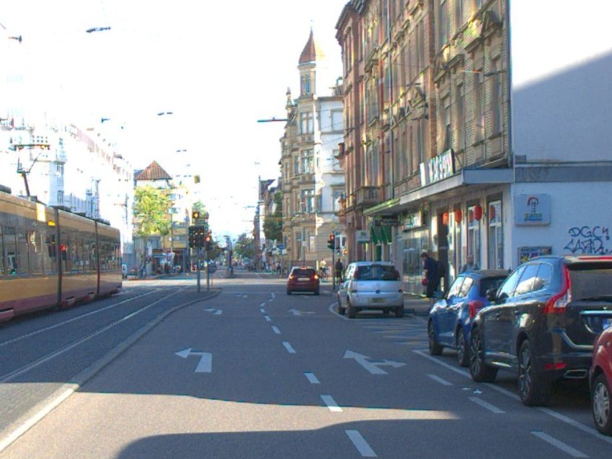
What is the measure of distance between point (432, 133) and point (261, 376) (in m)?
29.5

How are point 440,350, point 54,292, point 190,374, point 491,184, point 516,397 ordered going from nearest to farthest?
point 516,397 → point 190,374 → point 440,350 → point 491,184 → point 54,292

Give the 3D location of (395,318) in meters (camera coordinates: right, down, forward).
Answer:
(2.66, 2.52, 34.62)

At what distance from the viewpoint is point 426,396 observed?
1485cm

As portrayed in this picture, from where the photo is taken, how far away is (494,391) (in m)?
15.4

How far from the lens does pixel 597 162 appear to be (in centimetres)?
3331

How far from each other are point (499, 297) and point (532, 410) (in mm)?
2544

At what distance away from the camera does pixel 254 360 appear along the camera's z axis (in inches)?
792

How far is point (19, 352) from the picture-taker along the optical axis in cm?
2164

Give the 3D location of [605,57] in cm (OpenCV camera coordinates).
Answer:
(848, -463, 3347)

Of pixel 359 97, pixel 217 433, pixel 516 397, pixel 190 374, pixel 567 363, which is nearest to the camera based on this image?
pixel 217 433

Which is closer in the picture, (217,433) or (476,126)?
(217,433)

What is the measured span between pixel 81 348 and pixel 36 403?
9.45m

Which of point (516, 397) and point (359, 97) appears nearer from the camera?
point (516, 397)

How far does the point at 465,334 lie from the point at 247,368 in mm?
3550

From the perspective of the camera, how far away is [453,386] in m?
15.9

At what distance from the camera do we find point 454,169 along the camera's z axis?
36.8 m

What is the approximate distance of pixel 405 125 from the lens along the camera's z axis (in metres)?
53.0

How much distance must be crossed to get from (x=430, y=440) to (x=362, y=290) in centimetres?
2379

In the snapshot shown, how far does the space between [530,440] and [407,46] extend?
42.1 m

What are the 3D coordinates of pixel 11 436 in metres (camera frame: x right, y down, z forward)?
(-2.80, 1.87, 10.84)

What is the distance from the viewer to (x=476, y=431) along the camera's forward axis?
11.7m

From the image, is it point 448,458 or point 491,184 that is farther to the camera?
point 491,184
